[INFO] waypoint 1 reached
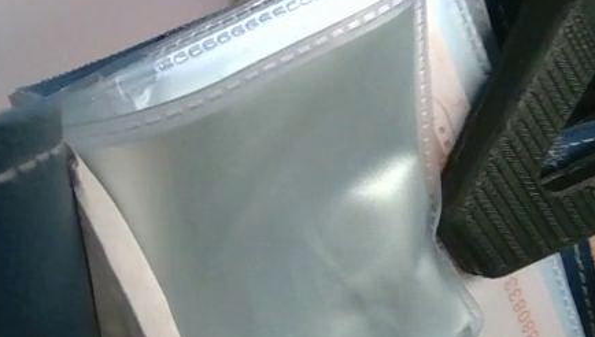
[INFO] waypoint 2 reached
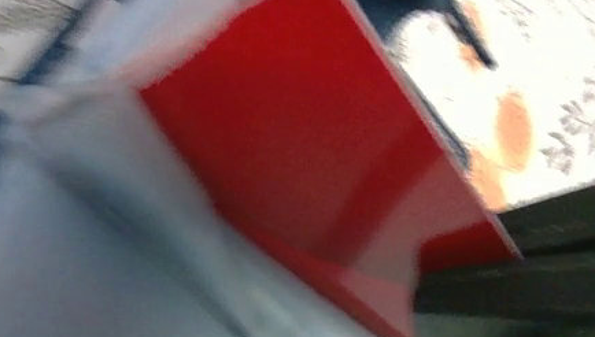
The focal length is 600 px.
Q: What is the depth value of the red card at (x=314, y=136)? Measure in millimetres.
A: 68
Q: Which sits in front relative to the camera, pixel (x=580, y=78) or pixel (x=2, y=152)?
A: pixel (x=2, y=152)
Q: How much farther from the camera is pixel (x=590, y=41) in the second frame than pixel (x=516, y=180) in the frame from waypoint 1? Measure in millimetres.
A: 179
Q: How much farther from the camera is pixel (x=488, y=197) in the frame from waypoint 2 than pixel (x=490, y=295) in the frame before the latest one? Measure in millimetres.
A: 98
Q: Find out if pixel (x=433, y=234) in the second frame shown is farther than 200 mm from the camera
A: No
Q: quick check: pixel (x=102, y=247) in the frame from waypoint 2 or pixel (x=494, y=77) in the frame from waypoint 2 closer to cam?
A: pixel (x=102, y=247) in the frame from waypoint 2
